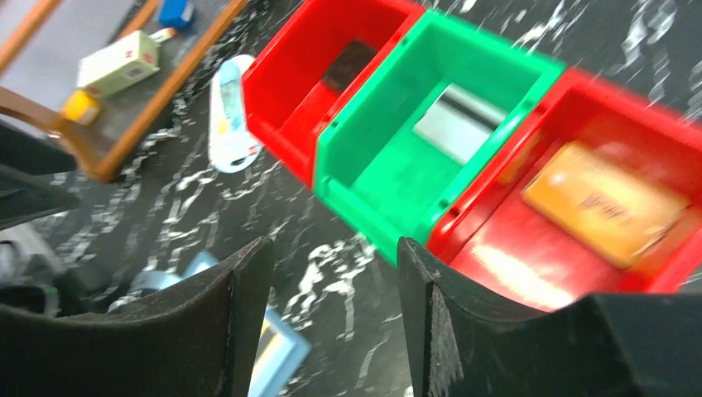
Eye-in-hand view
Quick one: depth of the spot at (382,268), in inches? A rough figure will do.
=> About 13in.
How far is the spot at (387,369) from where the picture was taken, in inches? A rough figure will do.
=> That's 12in.
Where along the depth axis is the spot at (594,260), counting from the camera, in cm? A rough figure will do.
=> It's roughly 26cm from the lens.
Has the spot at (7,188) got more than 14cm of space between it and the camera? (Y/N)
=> Y.
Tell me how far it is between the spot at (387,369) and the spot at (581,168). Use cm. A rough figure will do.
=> Close to 22cm.
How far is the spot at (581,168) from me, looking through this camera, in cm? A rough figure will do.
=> Maybe 27cm.
